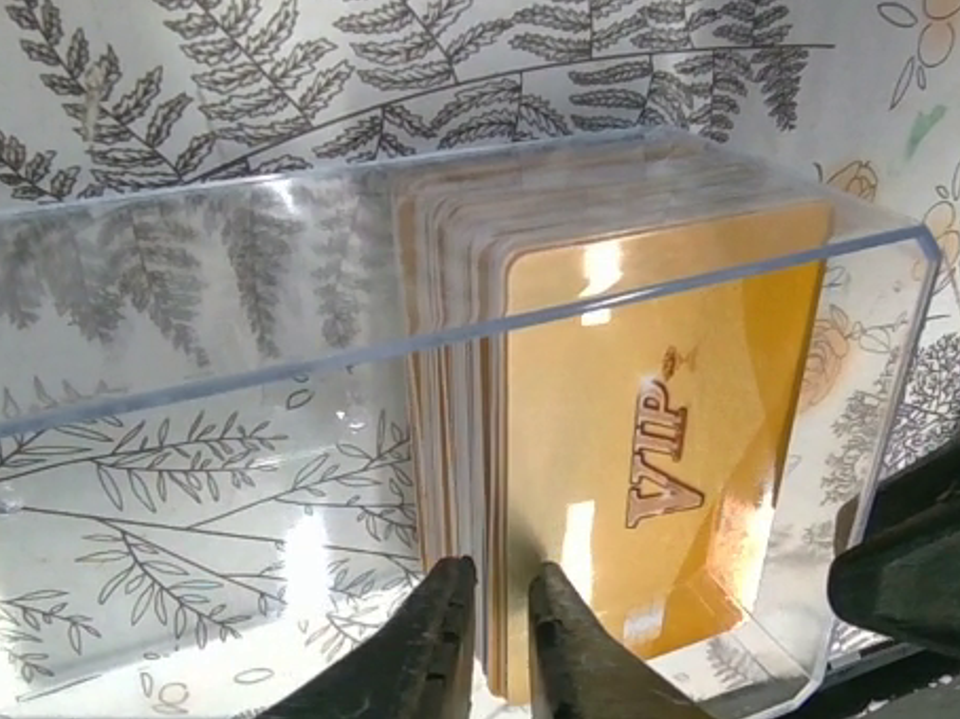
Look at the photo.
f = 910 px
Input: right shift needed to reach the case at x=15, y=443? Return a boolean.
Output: False
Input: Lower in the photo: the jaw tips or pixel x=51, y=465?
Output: The jaw tips
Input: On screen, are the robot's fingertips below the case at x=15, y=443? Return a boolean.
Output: True
